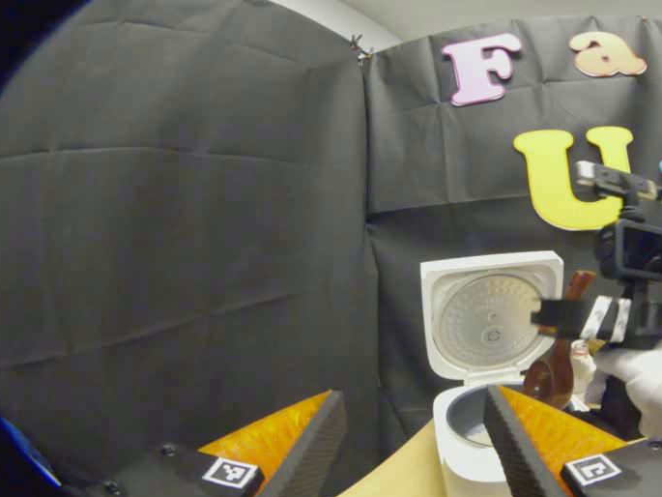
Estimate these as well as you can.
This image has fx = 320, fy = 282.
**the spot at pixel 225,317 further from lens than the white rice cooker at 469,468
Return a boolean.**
True

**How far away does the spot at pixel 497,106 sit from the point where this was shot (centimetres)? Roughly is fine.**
Approximately 83 cm.

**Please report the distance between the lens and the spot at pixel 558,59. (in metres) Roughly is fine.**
Approximately 0.66 m.

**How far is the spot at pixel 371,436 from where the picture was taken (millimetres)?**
Approximately 980 mm.

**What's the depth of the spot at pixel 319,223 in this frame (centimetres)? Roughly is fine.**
Approximately 98 cm.

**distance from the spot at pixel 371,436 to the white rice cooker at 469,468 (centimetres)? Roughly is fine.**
Approximately 87 cm.

